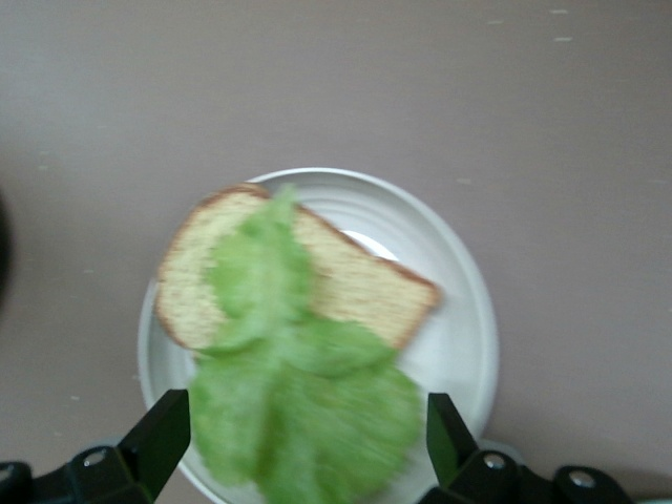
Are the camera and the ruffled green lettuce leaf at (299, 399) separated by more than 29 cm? Nope.
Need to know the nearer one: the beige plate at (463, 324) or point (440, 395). point (440, 395)
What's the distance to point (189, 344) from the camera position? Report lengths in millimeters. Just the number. 232
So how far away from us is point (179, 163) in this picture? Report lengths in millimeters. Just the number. 285
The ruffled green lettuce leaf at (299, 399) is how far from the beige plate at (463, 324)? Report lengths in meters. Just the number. 0.097
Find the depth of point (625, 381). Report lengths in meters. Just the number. 0.218
